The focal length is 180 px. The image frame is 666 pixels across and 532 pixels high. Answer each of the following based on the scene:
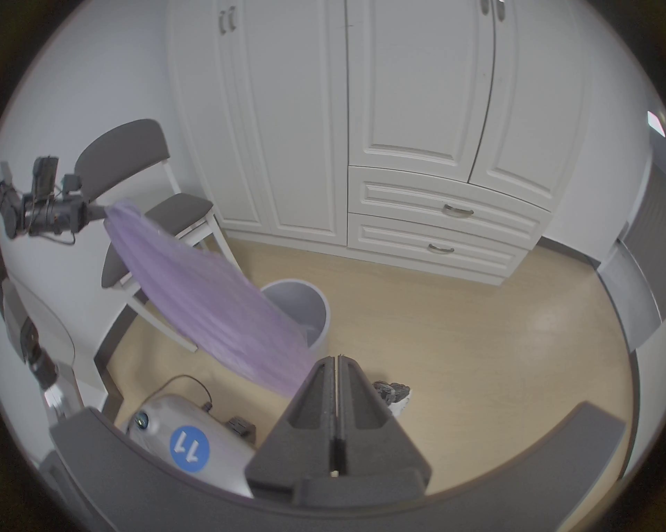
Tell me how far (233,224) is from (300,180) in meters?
0.541

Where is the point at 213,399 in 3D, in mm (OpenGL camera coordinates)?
(-401, -445, -447)

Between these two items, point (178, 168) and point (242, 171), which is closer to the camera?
point (242, 171)

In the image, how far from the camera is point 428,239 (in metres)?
0.660

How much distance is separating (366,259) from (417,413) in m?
0.653

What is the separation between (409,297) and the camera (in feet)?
2.332

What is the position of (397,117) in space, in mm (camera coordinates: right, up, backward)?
(185, 429, -404)

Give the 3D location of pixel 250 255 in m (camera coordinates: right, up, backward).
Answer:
(-0.453, 0.065, -0.937)

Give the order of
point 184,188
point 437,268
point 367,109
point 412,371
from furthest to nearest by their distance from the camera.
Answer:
point 184,188 > point 437,268 > point 412,371 > point 367,109

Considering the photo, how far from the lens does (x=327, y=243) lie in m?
0.854

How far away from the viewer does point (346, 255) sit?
875 millimetres

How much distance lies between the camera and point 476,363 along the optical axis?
49.0 cm

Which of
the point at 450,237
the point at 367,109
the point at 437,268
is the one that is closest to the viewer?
the point at 367,109

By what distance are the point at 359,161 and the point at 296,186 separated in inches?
10.57

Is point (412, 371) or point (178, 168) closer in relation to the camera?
point (412, 371)

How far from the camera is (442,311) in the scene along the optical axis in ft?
2.141

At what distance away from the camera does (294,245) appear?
3.073ft

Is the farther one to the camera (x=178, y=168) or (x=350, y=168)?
(x=178, y=168)

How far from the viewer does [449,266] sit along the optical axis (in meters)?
0.723

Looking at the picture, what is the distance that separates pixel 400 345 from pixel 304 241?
24.95 inches

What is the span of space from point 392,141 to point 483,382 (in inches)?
33.42

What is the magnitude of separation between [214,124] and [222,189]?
1.052ft

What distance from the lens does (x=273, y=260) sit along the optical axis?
897mm
